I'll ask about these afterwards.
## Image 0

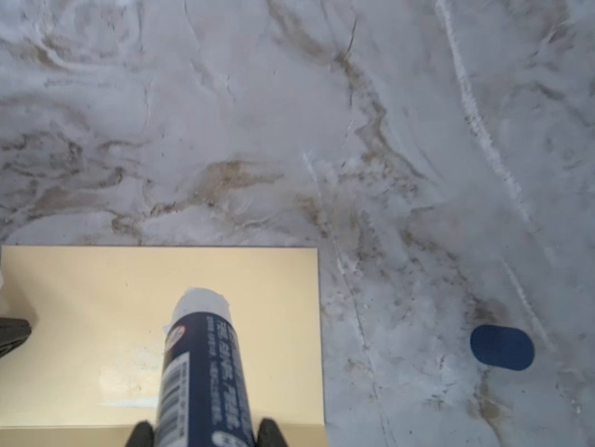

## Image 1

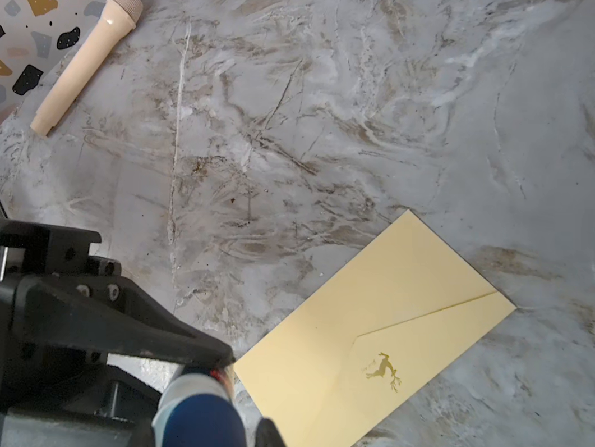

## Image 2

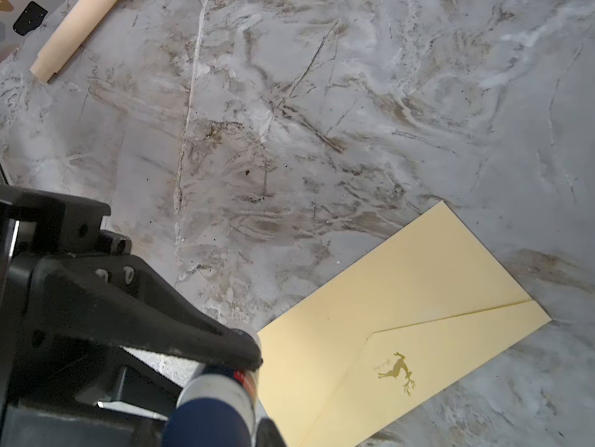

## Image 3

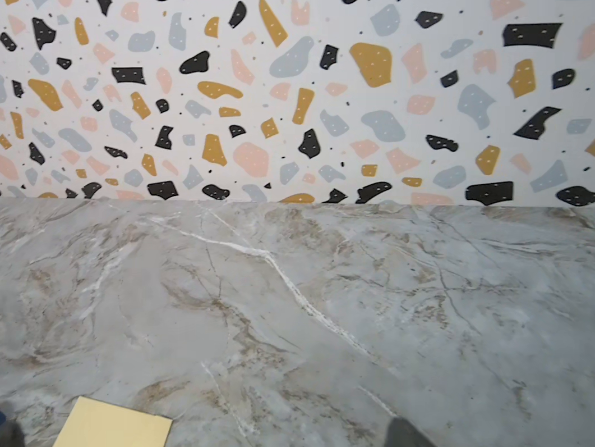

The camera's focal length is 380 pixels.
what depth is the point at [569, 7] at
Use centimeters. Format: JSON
{"result_cm": 47}
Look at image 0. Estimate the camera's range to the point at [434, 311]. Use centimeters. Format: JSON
{"result_cm": 30}
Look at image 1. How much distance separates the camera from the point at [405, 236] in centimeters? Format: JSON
{"result_cm": 38}
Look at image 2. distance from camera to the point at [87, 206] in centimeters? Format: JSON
{"result_cm": 14}
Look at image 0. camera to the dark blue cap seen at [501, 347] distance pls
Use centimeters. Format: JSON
{"result_cm": 28}
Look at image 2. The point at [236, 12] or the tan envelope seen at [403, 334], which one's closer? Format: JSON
{"result": "tan envelope seen at [403, 334]"}
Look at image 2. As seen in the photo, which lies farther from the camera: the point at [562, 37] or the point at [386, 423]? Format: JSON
{"result": "point at [562, 37]"}
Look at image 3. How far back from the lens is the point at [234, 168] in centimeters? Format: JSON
{"result_cm": 61}
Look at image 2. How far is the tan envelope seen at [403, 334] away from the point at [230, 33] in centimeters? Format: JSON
{"result_cm": 35}
